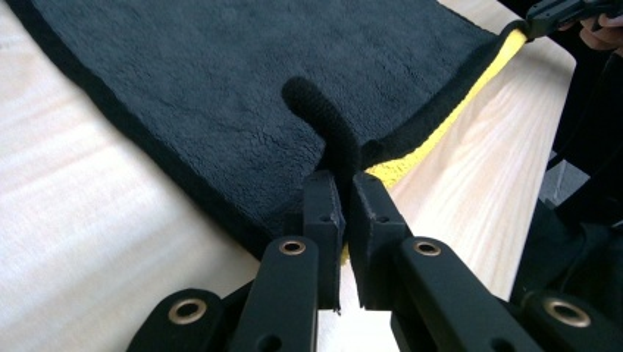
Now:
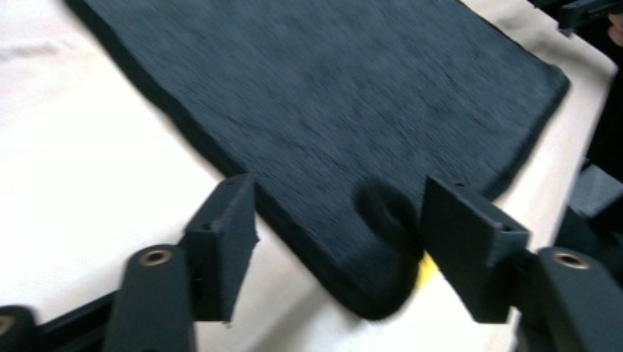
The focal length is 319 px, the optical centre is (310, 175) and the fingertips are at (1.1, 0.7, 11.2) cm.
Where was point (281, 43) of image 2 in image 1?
[228, 26]
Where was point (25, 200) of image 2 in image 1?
out of view
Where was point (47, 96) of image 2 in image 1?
out of view
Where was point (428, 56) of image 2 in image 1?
[387, 46]
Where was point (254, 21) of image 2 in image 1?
[201, 4]
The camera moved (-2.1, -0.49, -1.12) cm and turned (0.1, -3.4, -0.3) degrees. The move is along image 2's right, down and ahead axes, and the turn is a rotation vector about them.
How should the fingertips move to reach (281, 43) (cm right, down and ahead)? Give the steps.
Same point in image 1: (228, 26)
Lens distortion: small
Corrected for the turn = (228, 26) rotated by (-0.1, 3.4, 0.3) degrees = (249, 28)
Shift in x = 249 − 281 = -32 px
Pixels from centre = 249 − 310 = -61 px
Depth = (focal length × move right − pixels from centre × move ahead) / shift = (319 × (-2.1) − (-61) × (-1.12)) / (-32) = (-669.9 − 68.32) / (-32) = -738.22 / (-32) = 23.1 cm
Right of the camera = (x − centre x) × depth / focal length = (281 − 310) × 23.1 / 319 = -2.1 cm
Down from the camera = (y − centre y) × depth / focal length = (43 − 175) × 23.1 / 319 = -9.6 cm
Offset = (right, down, depth) − fingertips = (-2.1, -9.6, 23.1) − (1.1, 0.7, 11.2) = (-3.2, -10.3, 11.9) cm
Between the fingers? no
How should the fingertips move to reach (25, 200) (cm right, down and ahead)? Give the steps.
Same point in image 1: out of view, so can't triangulate
Depth ≈ 12.1 cm
Right of the camera = (x − centre x) × depth / focal length = (25 − 310) × 12.1 / 319 = -10.8 cm
Down from the camera = (y − centre y) × depth / focal length = (200 − 175) × 12.1 / 319 = 0.9 cm
Offset = (right, down, depth) − fingertips = (-10.8, 0.9, 12.1) − (1.1, 0.7, 11.2) = (-11.9, 0.2, 0.9) cm
Between the fingers? no
